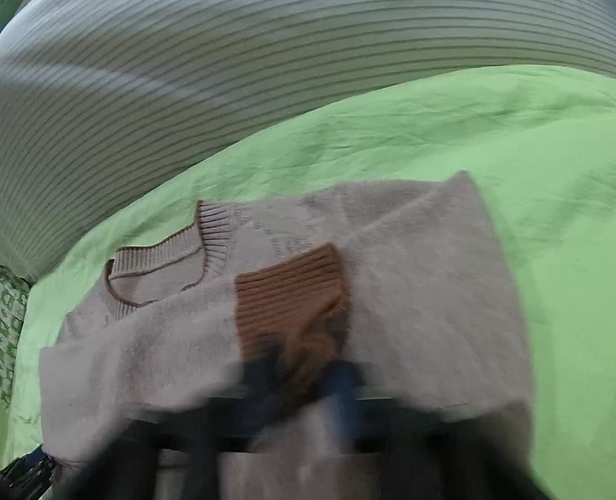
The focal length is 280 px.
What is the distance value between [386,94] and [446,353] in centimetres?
20.2

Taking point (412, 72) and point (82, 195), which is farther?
point (82, 195)

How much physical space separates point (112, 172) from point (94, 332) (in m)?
0.169

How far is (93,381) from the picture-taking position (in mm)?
174

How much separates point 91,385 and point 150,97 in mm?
266

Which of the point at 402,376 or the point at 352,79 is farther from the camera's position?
the point at 352,79

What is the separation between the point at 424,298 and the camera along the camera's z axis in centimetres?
12.3

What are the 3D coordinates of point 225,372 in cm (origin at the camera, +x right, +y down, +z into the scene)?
(-4.6, 6.7, 13.8)

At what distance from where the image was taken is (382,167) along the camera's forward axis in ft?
0.584

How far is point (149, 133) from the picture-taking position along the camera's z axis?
21.6cm

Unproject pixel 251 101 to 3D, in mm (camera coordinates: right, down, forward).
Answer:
(-47, -129, 212)

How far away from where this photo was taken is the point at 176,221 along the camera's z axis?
0.231 metres

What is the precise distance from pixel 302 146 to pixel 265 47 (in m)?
0.091

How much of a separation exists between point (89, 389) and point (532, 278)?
342 millimetres

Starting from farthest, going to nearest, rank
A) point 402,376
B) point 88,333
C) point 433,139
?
1. point 88,333
2. point 433,139
3. point 402,376

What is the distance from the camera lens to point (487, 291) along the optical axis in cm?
10.9

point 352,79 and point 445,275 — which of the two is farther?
point 352,79

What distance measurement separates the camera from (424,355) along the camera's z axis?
10.8cm

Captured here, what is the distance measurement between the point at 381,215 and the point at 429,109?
0.359 ft

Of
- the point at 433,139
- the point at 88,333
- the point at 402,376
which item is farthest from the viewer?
the point at 88,333

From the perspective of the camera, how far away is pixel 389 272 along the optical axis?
13.6 cm

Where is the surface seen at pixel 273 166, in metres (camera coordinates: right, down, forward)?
(-0.027, -0.066, 0.211)

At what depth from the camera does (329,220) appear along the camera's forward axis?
0.168 m
